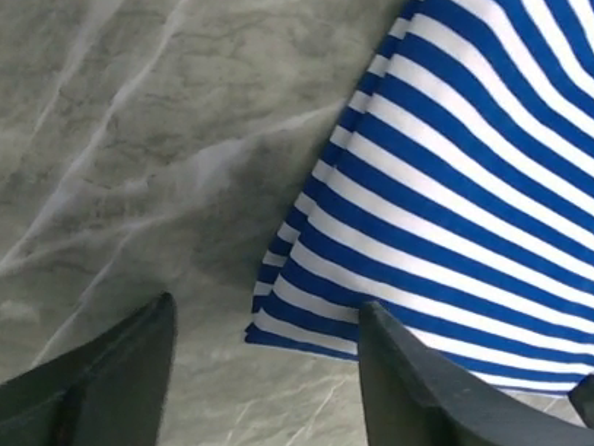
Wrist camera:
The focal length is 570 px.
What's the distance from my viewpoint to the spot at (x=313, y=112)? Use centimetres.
14.4 centimetres.
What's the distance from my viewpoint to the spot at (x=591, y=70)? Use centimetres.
15.9 centimetres.
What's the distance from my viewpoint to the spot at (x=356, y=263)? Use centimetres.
15.1 centimetres.
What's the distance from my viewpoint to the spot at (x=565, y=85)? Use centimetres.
15.7 centimetres.
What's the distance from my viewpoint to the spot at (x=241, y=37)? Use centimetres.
12.6 centimetres.
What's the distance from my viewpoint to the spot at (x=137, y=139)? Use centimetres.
12.5 centimetres.
